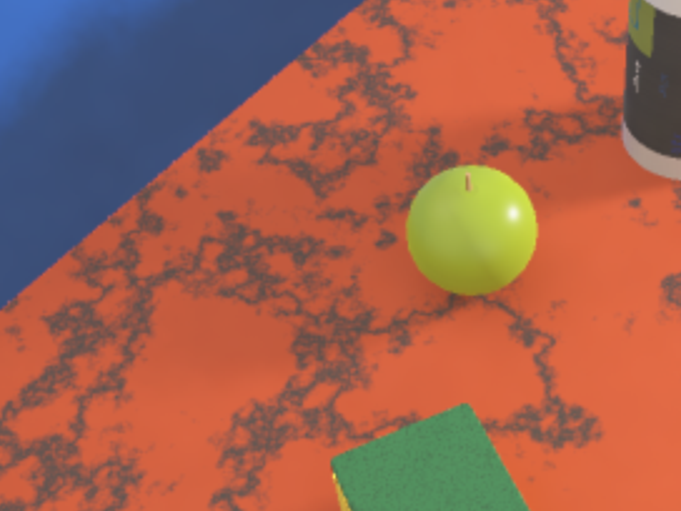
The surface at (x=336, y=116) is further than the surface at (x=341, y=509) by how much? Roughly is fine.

161 mm

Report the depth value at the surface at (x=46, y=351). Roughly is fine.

675 mm

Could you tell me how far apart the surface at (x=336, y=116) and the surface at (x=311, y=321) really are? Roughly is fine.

138 mm

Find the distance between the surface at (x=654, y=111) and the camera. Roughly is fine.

673 mm

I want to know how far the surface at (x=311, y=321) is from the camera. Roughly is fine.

668 mm

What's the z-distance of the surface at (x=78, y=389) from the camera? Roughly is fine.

658 mm

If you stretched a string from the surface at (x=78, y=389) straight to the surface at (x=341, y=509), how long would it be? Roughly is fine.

144 mm

